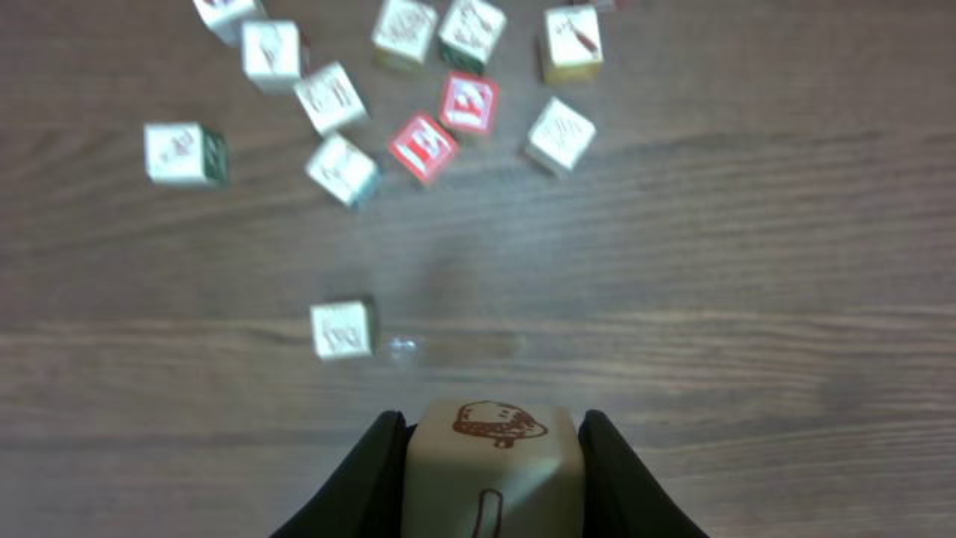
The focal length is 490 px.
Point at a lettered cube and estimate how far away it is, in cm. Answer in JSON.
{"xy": [326, 91], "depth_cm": 27.6}
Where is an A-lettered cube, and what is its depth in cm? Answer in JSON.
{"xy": [493, 484], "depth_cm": 7.6}
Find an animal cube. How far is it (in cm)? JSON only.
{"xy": [562, 133], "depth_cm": 28.2}
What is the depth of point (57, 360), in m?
0.303
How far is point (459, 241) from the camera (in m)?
0.313
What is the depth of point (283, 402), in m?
0.311
